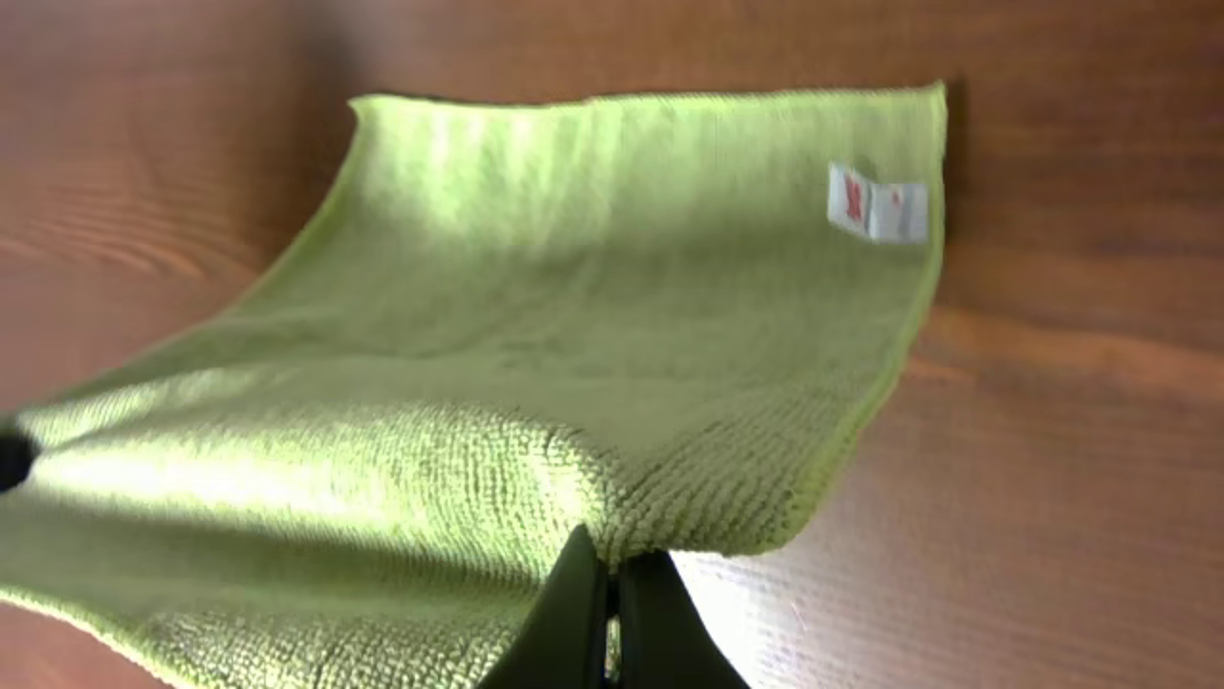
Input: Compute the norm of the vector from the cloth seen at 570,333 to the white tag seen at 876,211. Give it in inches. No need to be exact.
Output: 5in.
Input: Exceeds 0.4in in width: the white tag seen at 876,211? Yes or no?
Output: Yes.
